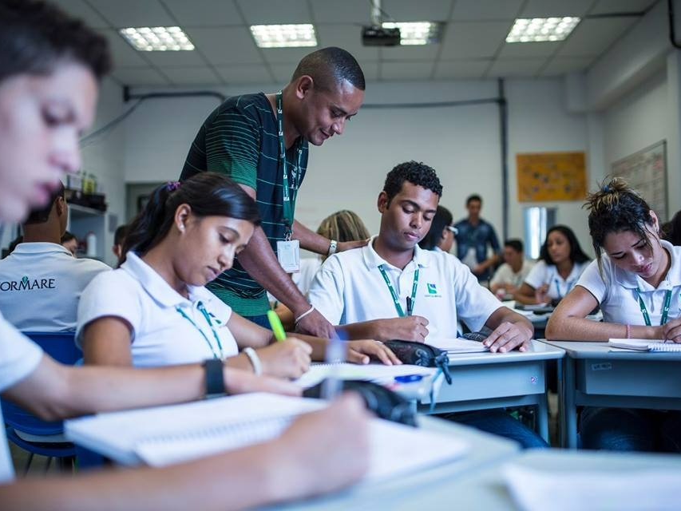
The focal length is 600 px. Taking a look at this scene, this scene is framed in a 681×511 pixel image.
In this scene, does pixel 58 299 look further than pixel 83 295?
Yes

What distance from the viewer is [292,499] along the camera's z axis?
55 centimetres

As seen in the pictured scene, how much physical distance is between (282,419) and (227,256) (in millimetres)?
619

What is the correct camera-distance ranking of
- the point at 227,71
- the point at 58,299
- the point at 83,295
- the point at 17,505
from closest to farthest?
1. the point at 17,505
2. the point at 83,295
3. the point at 58,299
4. the point at 227,71

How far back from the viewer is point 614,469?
2.08ft

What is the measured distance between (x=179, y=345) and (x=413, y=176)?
51.5 inches

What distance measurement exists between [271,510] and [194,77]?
6656 millimetres

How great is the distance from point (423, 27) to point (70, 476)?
18.0 feet

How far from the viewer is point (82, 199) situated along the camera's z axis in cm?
562

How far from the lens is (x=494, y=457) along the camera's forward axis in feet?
2.26

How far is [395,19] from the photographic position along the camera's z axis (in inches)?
204

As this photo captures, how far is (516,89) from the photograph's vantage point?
686cm

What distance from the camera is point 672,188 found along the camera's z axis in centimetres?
507

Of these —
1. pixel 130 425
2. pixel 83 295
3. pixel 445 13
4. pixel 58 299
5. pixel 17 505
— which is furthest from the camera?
pixel 445 13

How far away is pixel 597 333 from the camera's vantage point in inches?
82.0

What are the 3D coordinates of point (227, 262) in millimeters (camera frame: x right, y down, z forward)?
(-251, 15, 1335)

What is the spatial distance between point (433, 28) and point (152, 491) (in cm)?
554

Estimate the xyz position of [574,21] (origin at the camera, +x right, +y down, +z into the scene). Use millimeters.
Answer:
(2074, -2078, 5270)

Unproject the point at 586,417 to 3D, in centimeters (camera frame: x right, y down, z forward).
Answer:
(82, 54, 198)

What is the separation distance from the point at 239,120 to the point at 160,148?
221 inches

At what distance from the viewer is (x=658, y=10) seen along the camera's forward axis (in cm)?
493

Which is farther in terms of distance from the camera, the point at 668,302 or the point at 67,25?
the point at 668,302

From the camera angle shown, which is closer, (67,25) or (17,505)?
(17,505)
